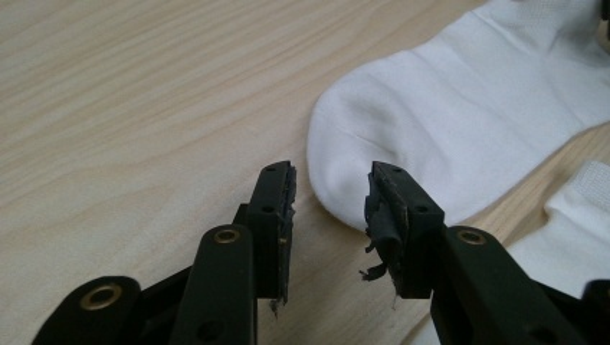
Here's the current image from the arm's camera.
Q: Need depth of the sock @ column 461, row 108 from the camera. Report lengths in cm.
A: 15
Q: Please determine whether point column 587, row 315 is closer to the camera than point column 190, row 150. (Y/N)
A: Y
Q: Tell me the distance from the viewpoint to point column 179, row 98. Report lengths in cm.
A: 14
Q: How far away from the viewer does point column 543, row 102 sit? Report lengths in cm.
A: 16
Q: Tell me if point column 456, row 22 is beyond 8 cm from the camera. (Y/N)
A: Y
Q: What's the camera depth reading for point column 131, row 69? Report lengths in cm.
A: 14
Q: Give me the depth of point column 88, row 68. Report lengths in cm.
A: 14
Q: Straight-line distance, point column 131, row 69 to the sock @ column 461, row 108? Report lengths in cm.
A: 16
